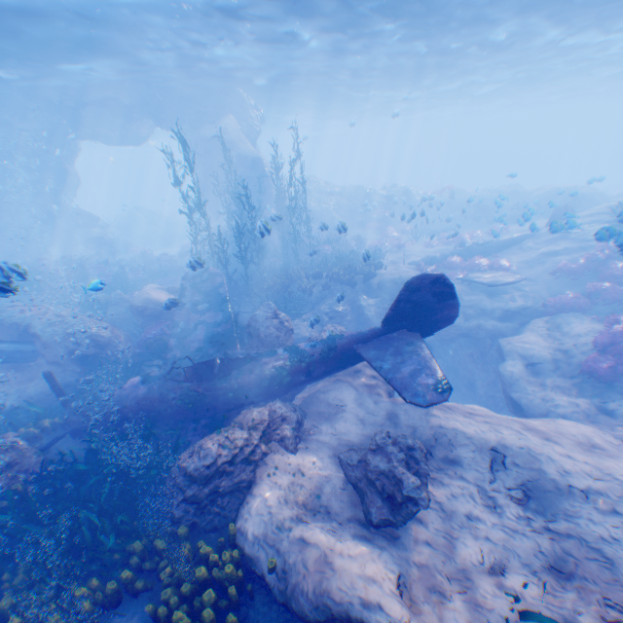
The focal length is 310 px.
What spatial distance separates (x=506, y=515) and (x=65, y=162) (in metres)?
36.0

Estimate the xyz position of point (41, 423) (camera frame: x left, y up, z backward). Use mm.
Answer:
(7920, -3296, -9133)

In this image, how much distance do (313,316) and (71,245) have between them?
87.1 feet

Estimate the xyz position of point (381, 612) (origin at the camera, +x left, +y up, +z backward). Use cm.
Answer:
(-87, -378, -390)

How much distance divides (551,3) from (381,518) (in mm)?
24323

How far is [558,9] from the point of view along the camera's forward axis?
16453mm

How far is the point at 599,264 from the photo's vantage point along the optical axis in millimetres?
14562

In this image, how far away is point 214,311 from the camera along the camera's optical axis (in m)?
11.9

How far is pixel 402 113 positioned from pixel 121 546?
2196 inches

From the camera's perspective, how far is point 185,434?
26.8ft

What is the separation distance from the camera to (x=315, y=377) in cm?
832

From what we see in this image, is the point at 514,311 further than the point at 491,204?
No

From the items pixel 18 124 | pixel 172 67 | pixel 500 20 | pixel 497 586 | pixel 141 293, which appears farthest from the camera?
pixel 18 124

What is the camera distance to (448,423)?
670cm

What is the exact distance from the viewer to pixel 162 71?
20.2m

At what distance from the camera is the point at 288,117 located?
4103 cm

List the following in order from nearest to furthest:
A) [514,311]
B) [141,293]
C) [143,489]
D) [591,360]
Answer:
[143,489], [591,360], [141,293], [514,311]

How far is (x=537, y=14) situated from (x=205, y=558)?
2710 centimetres

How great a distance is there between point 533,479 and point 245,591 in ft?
17.4

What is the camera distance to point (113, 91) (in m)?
21.9

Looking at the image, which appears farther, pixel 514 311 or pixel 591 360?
pixel 514 311

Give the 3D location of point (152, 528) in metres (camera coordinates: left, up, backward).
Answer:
(2.96, -4.03, -5.80)

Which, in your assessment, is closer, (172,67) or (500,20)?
(500,20)
